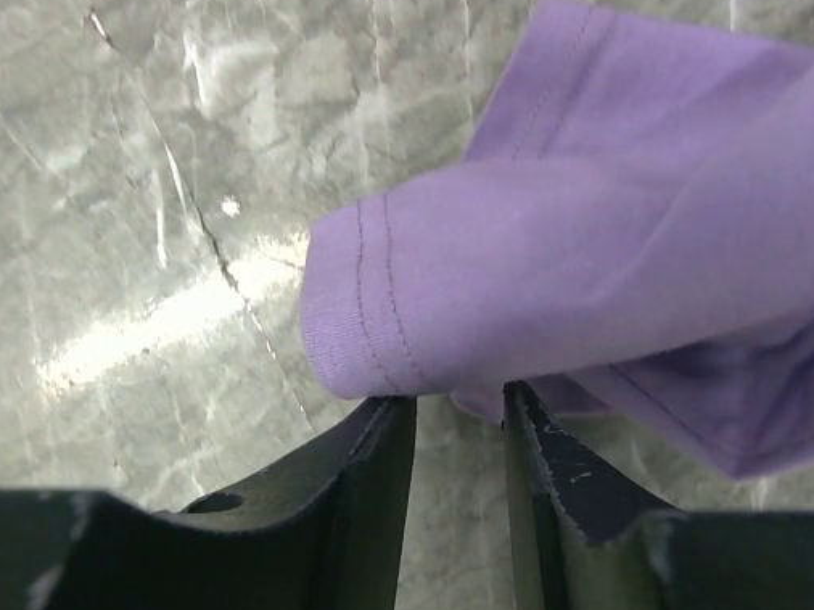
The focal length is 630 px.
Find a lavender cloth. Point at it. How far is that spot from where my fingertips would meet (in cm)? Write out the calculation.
Where the fingertips would meet: at (458, 389), depth ≈ 14.9 cm
Lavender cloth: at (727, 239), depth ≈ 12.1 cm
Ahead = object depth − fingertip depth = 12.1 − 14.9 = -2.8 cm
Right of the fingertips ≈ 5.3 cm
Down from the fingertips ≈ -3.2 cm
Straight-line distance = √(ahead² + right² + down²) = √((-2.8)² + 5.3² + (-3.2)²) = 6.8 cm
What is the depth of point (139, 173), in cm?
16.1
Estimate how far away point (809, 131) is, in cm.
12.0
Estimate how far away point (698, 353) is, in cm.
16.2
